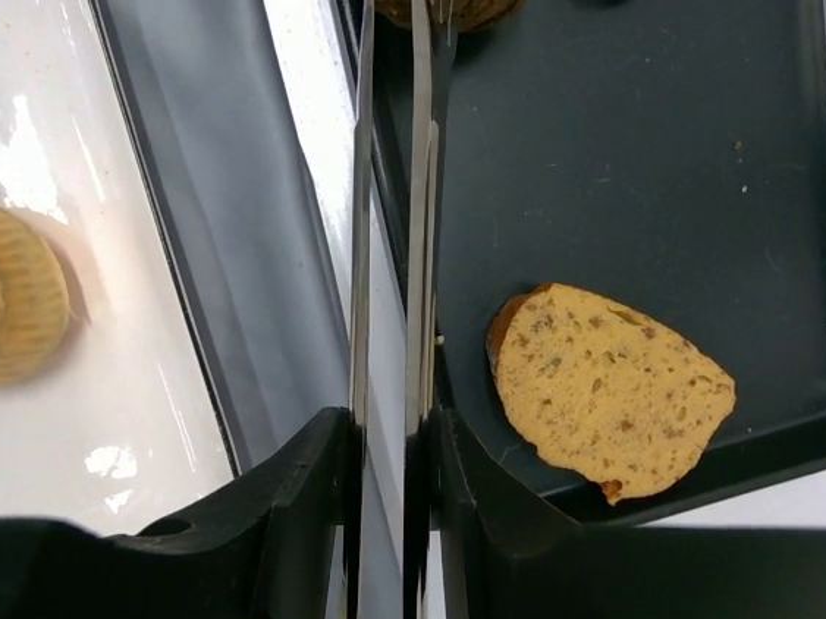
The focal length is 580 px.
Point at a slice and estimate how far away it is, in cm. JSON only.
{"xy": [619, 402], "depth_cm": 25.3}
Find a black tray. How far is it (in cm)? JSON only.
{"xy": [655, 154], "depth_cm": 26.2}
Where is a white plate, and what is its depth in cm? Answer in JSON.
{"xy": [107, 440], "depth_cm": 22.6}
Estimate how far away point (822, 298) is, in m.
0.29
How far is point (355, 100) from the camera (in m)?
0.24
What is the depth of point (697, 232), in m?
0.27
